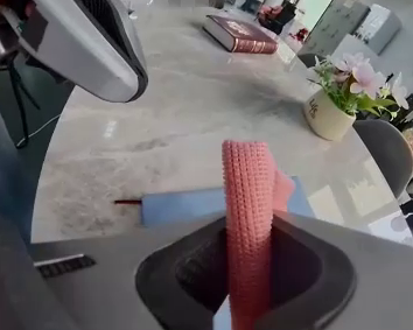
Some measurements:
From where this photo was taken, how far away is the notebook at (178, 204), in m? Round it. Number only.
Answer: 0.19
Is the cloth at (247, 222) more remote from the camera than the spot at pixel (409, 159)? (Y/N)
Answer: N.
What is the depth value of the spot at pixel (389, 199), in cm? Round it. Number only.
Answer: 30
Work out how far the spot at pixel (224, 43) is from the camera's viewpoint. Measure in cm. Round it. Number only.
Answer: 42
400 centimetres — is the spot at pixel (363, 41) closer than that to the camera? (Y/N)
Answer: Y.
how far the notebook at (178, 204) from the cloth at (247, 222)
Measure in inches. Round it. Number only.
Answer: 5
